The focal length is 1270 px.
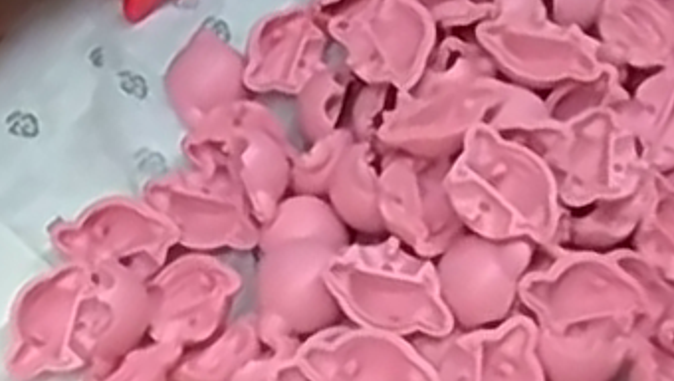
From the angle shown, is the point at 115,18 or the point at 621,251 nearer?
the point at 621,251

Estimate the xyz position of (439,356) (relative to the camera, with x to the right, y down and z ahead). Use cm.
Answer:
(2.8, 4.6, 35.6)

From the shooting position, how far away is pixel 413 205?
37.0 cm

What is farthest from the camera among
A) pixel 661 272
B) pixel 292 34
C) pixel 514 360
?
pixel 292 34

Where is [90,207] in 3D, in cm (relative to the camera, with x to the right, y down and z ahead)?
(-7.7, 0.5, 39.2)

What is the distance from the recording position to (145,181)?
40.8 cm

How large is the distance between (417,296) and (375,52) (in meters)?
0.083

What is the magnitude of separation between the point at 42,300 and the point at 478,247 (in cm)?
13.1

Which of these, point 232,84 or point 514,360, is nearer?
point 514,360

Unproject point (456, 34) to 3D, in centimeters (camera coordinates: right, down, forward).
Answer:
(3.8, -5.0, 40.8)

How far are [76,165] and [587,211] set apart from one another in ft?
0.533

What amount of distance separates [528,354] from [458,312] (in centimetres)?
2.2

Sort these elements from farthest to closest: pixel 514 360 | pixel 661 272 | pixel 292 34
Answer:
pixel 292 34
pixel 661 272
pixel 514 360

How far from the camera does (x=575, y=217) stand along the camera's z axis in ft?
1.250

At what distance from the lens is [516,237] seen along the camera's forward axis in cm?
35.3

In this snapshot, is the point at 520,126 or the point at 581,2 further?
the point at 581,2

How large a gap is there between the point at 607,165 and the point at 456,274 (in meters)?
0.066

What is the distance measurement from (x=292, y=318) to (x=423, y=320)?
3.8 cm

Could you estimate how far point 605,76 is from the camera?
1.303 feet

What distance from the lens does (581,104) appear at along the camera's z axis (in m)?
0.401

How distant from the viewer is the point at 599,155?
39.4 centimetres

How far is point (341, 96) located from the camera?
40.9cm

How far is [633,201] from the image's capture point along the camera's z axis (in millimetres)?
393
